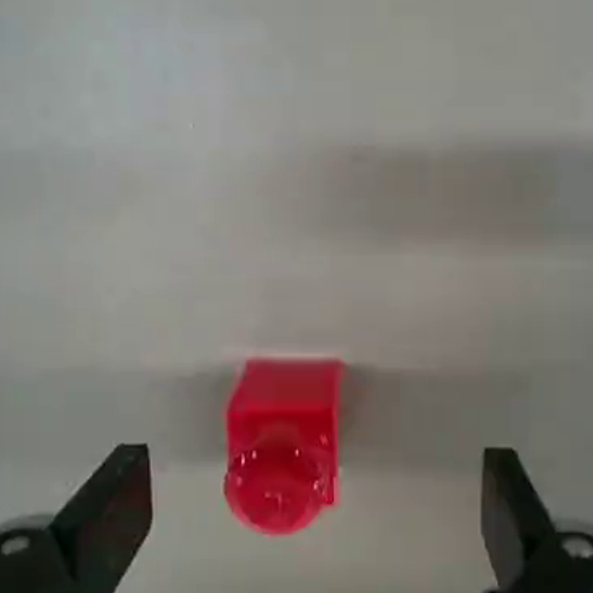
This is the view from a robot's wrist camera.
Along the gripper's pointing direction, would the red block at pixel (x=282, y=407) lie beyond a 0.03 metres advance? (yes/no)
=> no
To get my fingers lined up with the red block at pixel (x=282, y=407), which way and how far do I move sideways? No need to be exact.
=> For the red block at pixel (x=282, y=407): 0.01 metres to the left.
